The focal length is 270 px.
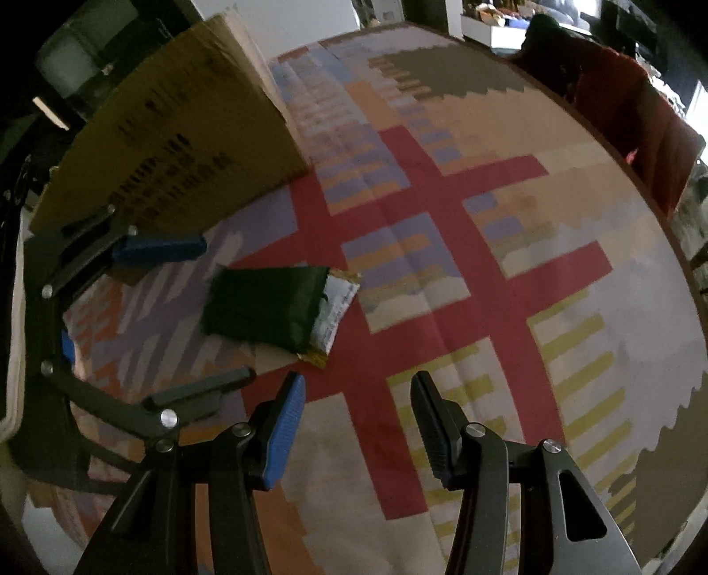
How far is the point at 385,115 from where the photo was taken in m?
0.207

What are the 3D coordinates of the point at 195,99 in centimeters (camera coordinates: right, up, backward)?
(-9.5, 12.0, -10.3)

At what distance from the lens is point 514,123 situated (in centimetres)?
17.6

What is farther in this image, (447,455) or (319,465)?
(319,465)

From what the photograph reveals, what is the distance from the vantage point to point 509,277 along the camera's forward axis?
14.2 cm

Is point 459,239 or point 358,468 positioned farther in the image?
point 459,239

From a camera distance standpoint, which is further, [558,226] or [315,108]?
[315,108]

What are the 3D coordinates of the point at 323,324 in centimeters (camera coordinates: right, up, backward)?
(-1.9, -1.1, -14.8)

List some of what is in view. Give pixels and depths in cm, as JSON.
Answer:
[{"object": "pale wrapper", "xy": [336, 314], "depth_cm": 15.0}, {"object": "green packet", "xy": [261, 305], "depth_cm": 15.6}]

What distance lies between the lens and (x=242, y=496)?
50 millimetres

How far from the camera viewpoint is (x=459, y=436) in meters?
0.069

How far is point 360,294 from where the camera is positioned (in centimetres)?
15.9

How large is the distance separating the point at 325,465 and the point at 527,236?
7.24 inches

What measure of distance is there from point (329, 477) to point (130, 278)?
0.869ft

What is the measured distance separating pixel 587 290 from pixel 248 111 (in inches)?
9.45

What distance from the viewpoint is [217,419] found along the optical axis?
156mm

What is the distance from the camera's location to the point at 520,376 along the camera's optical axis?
0.125 meters
